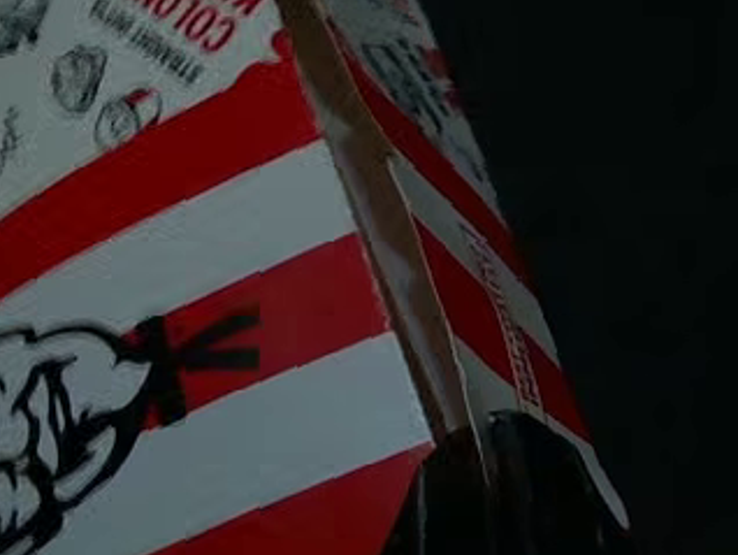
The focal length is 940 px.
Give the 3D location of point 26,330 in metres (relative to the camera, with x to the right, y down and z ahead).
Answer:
(-0.051, 0.008, 0.142)

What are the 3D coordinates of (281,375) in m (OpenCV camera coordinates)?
(-0.011, 0.012, 0.119)

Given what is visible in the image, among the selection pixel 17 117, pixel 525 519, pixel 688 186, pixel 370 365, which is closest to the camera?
pixel 525 519

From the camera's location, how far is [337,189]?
123 millimetres

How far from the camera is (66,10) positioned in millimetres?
163

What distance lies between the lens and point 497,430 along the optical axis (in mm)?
101

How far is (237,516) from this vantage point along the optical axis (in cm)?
11.5

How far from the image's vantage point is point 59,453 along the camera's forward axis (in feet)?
0.432

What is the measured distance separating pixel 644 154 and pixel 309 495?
0.466m

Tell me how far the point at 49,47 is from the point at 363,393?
90 millimetres

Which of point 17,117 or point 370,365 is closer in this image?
point 370,365

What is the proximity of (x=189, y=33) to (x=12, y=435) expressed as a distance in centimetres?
6.5

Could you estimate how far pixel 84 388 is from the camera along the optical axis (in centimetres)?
13.3

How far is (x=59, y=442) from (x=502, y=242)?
0.081 m

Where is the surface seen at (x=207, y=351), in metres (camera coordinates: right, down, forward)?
(-0.021, 0.010, 0.125)

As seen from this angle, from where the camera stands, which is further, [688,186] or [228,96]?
[688,186]

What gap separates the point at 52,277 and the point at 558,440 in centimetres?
8.3

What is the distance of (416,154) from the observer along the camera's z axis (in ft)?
0.489

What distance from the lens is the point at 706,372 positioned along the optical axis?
0.510 m

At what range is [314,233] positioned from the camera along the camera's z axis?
4.85 inches

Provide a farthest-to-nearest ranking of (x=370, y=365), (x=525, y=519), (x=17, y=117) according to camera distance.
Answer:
(x=17, y=117)
(x=370, y=365)
(x=525, y=519)

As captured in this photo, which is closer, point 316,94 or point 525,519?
point 525,519

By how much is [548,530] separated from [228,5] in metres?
0.096
